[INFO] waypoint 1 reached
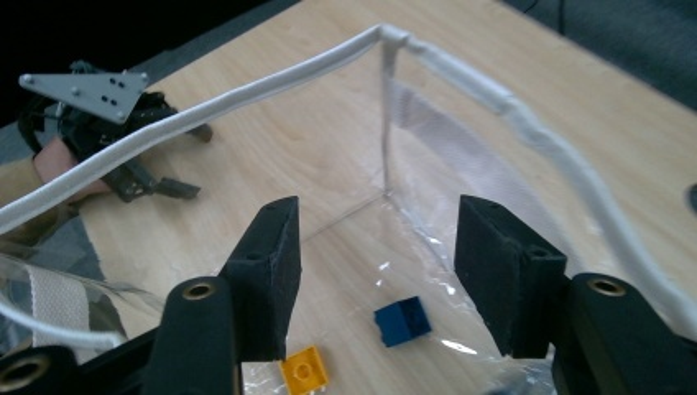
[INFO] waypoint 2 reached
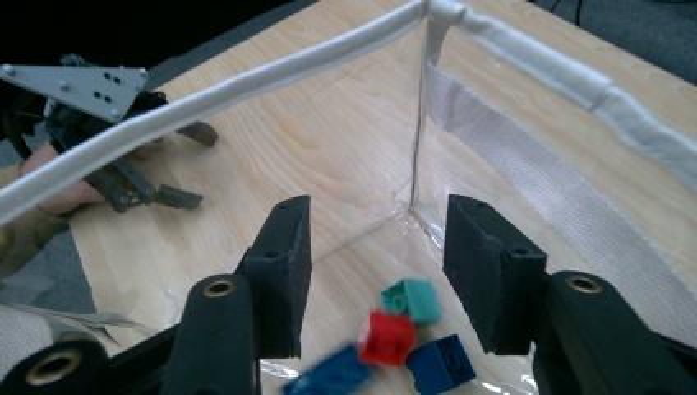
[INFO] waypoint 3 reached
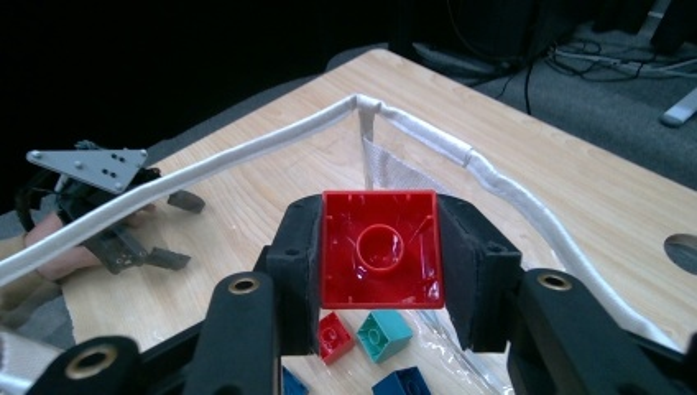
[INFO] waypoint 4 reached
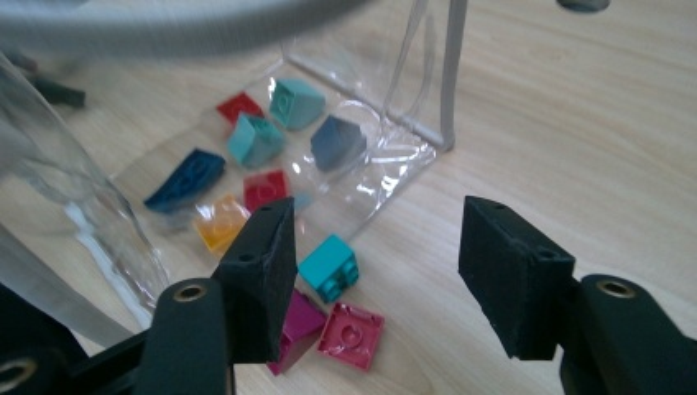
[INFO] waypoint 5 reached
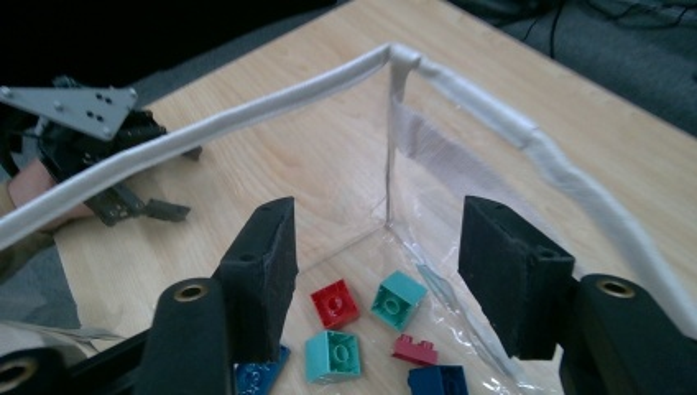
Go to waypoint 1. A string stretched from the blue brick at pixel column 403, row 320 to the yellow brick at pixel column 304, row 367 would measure 9 cm.
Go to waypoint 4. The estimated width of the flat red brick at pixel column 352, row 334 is 3 cm.
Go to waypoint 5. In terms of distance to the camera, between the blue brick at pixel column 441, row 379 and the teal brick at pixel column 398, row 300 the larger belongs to the teal brick.
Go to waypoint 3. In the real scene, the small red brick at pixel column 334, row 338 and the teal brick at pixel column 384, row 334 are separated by 4 cm, point to point.
